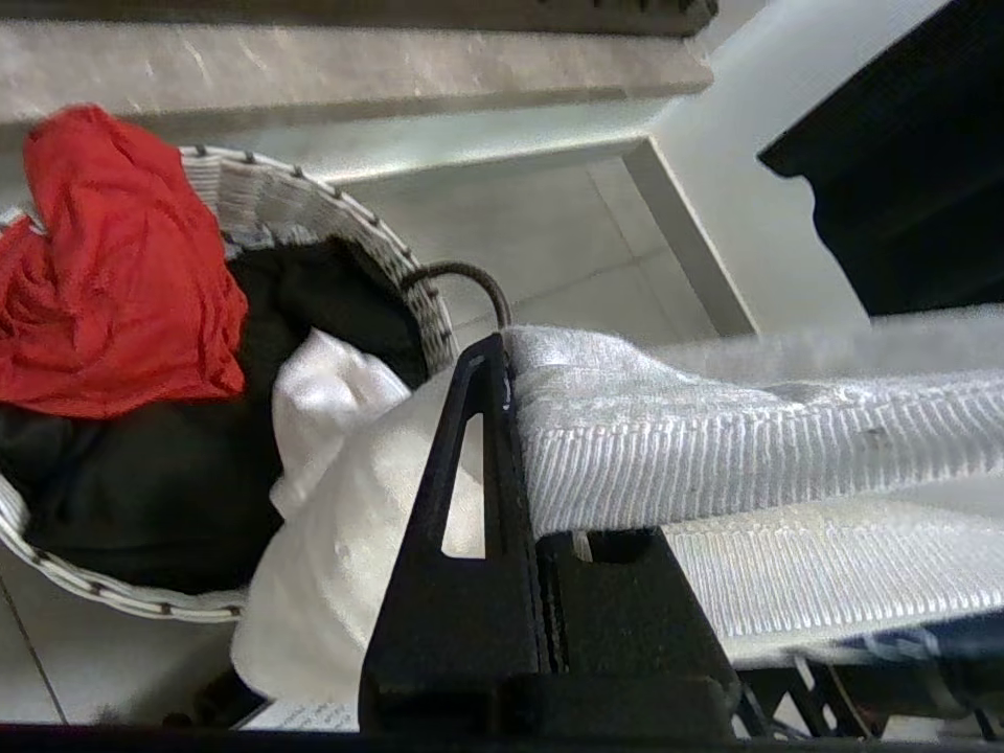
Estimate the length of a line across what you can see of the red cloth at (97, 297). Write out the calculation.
True size ~ 21.0 cm
Opposite edges: (92, 417), (107, 113)
Size in the image = sqrt((107 - 92)**2 + (417 - 113)**2) = 304 px
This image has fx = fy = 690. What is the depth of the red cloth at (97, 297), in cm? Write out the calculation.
Depth = focal length * true size / size in the image = 690 * 21.0 / 304 = 47.7 cm
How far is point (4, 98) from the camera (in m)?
0.535
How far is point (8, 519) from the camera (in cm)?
40.5
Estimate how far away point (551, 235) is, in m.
1.244
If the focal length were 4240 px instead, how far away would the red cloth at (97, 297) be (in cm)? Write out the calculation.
Depth = focal length * true size / size in the image = 4240 * 21.0 / 304 = 292.9 cm
